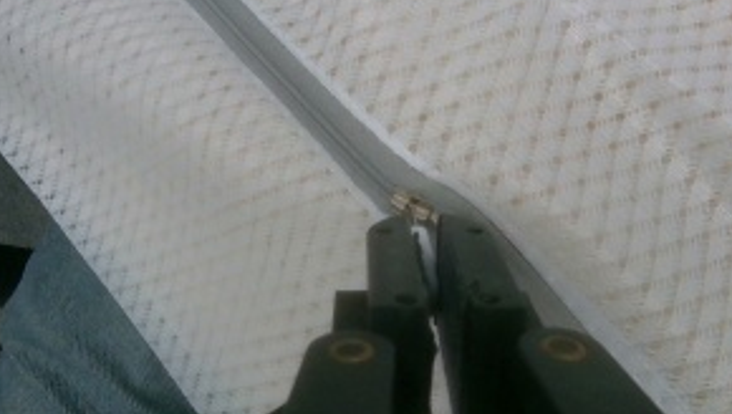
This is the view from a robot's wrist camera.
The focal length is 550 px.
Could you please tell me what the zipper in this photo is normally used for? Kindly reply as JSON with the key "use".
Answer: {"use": "opening and closing a cover or other fabric item by joining or separating its two edges"}
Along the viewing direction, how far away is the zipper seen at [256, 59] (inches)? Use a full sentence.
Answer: The camera sees the zipper seen at [256, 59] at a depth of 6.9 inches.
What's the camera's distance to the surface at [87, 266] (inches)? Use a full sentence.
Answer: The distance between the lens and the surface at [87, 266] is 9.5 inches.
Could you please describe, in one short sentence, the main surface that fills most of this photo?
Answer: It is a white textured fabric with a pattern of small holes.
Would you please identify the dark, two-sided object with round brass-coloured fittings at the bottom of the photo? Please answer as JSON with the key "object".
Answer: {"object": "gripper"}
